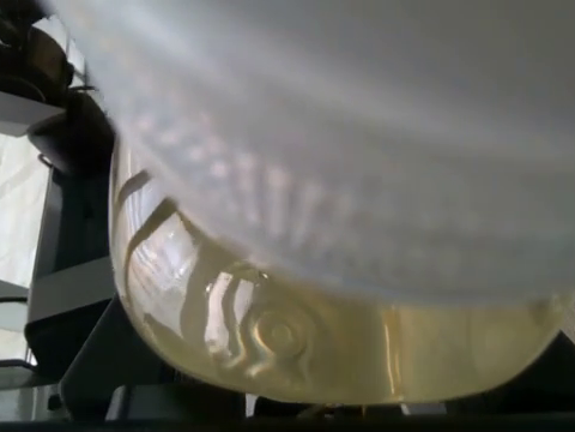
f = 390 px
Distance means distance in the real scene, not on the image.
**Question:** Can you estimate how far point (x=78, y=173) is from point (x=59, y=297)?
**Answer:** approx 12.4 centimeters

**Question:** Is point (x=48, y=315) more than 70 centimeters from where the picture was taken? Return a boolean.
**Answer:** false

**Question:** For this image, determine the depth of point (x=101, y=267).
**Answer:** That's 37.9 centimeters.

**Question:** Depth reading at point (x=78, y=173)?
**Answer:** 38.4 centimeters from the camera.

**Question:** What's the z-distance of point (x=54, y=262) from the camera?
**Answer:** That's 38.4 centimeters.

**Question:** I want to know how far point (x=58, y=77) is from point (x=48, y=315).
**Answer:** 22.3 centimeters or so.

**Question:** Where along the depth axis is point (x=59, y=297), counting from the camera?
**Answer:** The camera is 36.9 centimeters from point (x=59, y=297).

